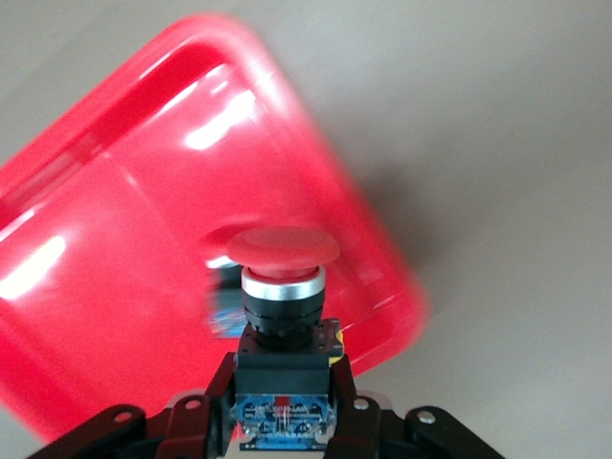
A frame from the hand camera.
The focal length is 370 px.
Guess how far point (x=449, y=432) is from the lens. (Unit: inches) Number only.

4.0

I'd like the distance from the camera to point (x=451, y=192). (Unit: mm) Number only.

263

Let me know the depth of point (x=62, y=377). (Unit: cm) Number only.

32.2

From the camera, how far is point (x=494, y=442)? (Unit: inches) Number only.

13.1

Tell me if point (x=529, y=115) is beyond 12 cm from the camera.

yes

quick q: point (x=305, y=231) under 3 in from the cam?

no

